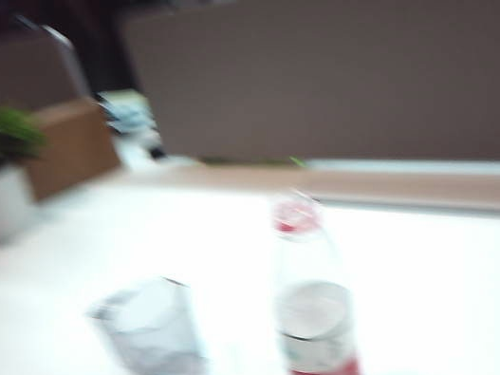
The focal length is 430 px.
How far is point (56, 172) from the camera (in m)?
1.014
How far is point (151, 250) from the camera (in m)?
0.727
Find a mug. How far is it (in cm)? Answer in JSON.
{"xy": [154, 332], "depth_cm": 39.7}
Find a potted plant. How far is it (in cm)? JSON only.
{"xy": [7, 181], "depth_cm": 84.2}
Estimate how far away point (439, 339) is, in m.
0.443
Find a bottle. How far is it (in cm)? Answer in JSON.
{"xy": [311, 323], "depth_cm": 30.4}
